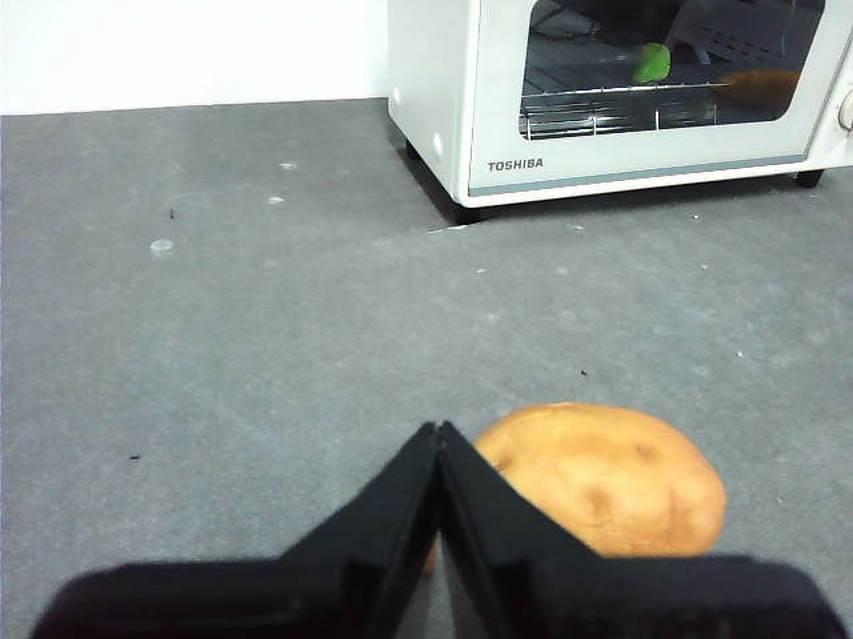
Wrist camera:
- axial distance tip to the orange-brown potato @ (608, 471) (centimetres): 5.7
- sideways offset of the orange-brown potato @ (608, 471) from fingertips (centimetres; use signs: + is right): 5.3
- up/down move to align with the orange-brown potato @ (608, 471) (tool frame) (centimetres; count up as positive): -4.1
